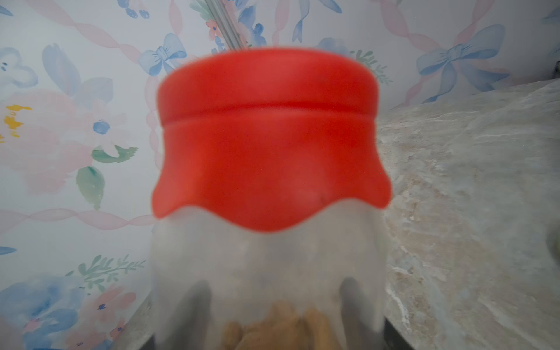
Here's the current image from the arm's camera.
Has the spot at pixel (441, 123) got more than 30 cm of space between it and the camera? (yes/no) Yes
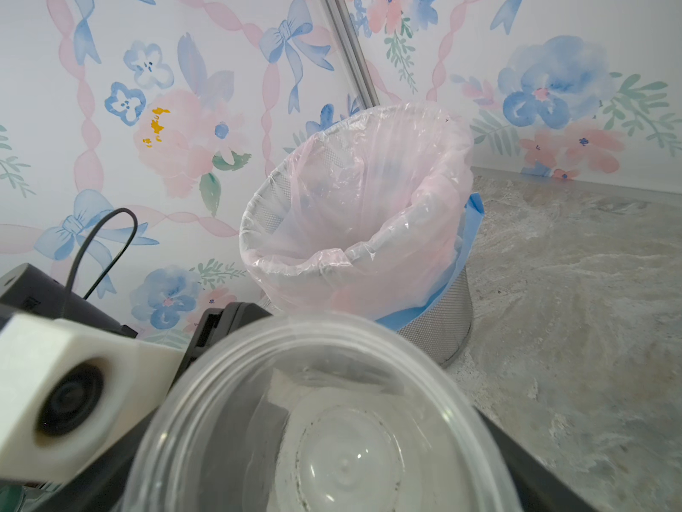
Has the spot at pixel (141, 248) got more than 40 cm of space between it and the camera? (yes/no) Yes
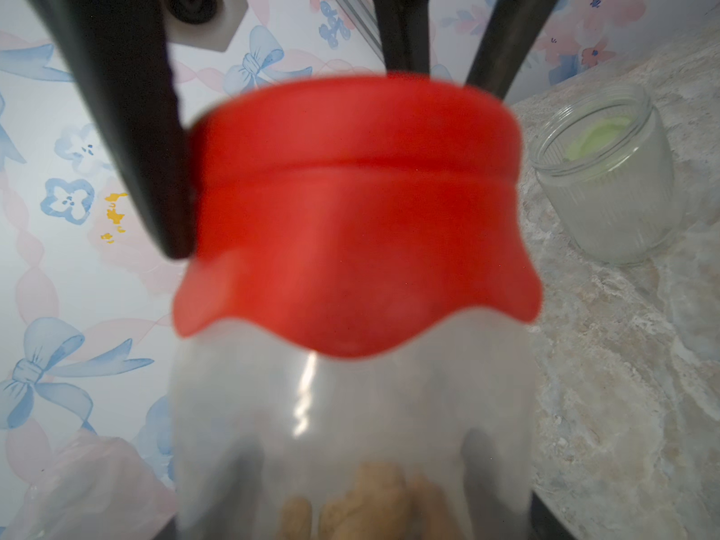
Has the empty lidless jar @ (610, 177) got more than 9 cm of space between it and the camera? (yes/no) Yes
